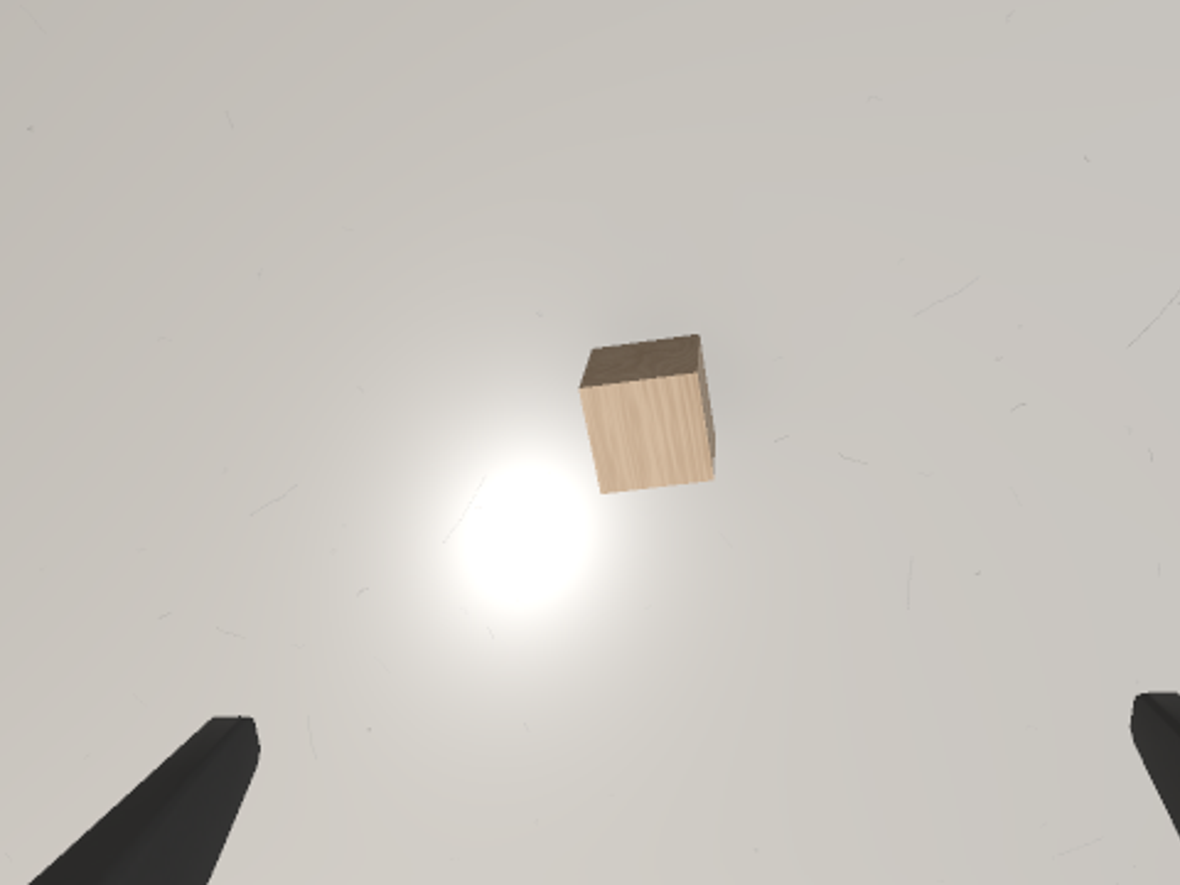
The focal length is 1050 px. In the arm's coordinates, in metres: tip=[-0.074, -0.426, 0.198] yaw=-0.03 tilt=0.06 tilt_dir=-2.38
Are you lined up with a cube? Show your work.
Cube: pixel (650, 414)
Spot straight below the gripper: (707, 342)
Offset right in the picture ≈ -0.012 m
Offset up in the picture ≈ -0.007 m
Picture right, in the arm's axes = (cos(yaw), sin(yaw)) = (cos(-0.03), sin(-0.03)) = (1.000, -0.030)
Picture up, in the arm's axes = (-sin(yaw), cos(yaw)) = (0.030, 1.000)
Move = offset right * picture right + offset up * picture up = -0.012 * (1.000, -0.030) + (-0.007) * (0.030, 1.000) = (-0.012, -0.007) m
Goal = tip + move = (-0.074, -0.426) + (-0.012, -0.007) = (-0.086, -0.433) m
Length of the move = sqrt((-0.012)^2 + (-0.007)^2) = 0.014 m
Lined up (within 0.02 m)? 0.014 < 0.02, so yes
